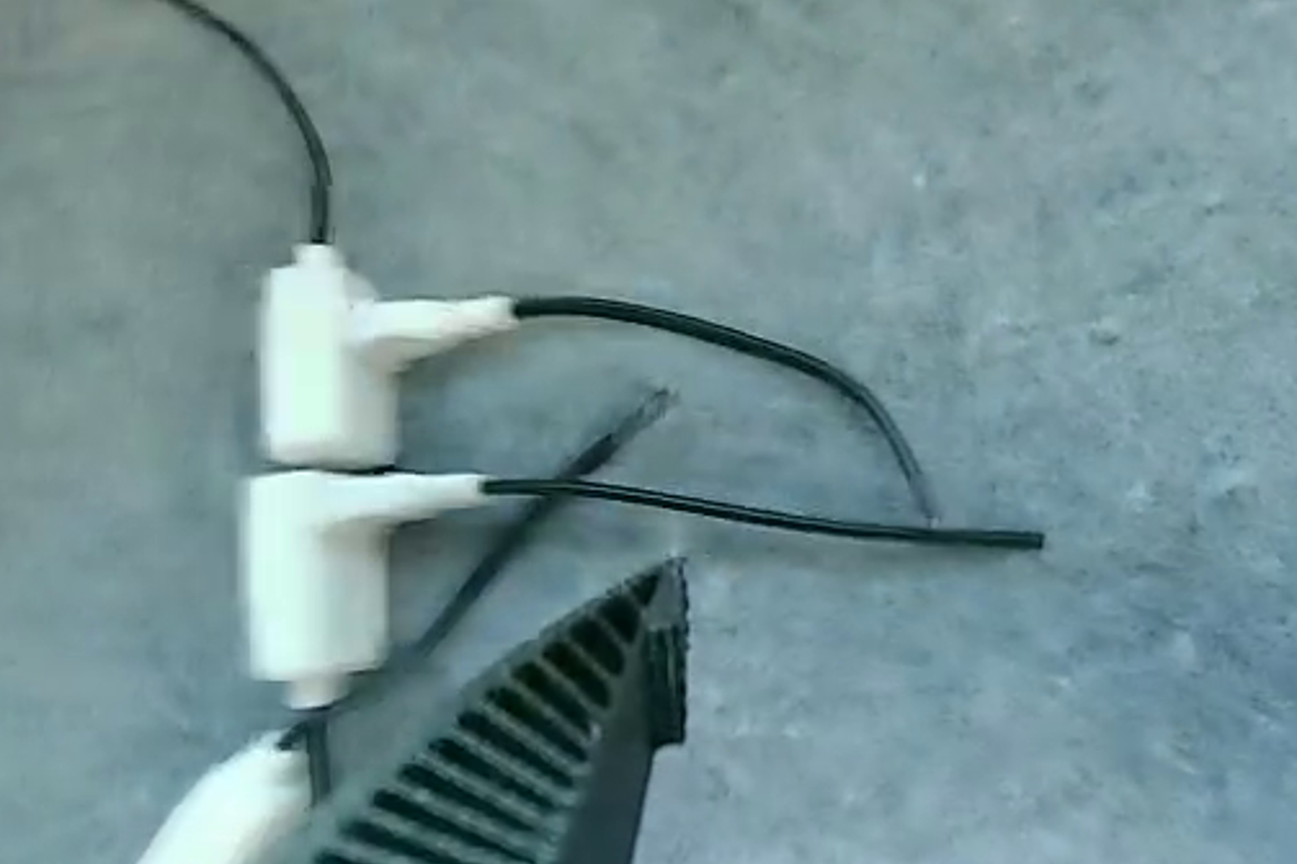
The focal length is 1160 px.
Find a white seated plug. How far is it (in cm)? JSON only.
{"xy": [313, 524], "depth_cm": 27.5}
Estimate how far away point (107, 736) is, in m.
0.338
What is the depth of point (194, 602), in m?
0.339
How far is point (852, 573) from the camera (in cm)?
27.3
